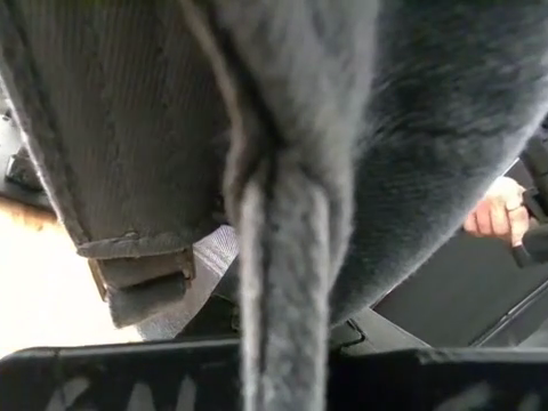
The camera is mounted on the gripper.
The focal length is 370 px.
- Check whether the distance from the camera to the spot at pixel (1, 285) exceeds 50 cm. Answer yes or no.
- No
- Check whether the distance from the camera to the spot at pixel (441, 287) exceeds 400 cm. Answer yes or no.
- No
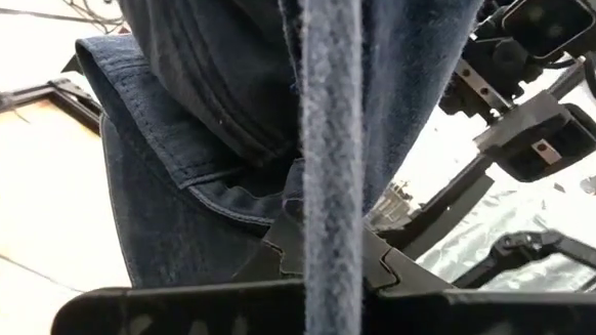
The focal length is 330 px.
- Check whether the distance from the camera to the spot at pixel (473, 72) exceeds 52 cm. Answer yes or no.
- No
- Check whether the distance from the camera to the spot at pixel (64, 122) exceeds 33 cm. Answer yes or no.
- Yes
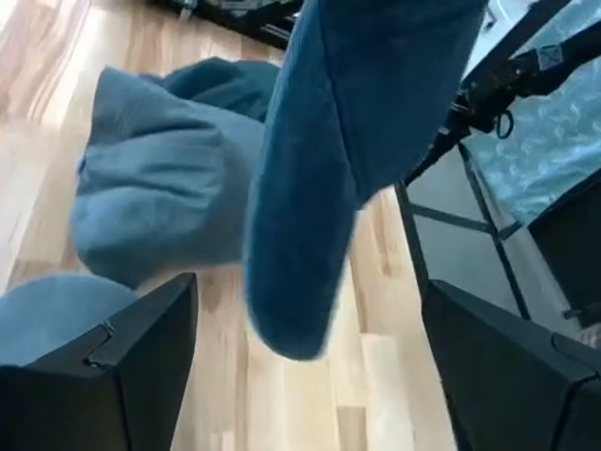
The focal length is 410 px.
- Check whether the distance from the camera to the spot at pixel (481, 182) exceeds 200 cm. Answer yes or no.
- Yes
- Check whether the distance from the camera to the spot at pixel (238, 283) exceeds 20 cm. Answer yes or no.
- Yes
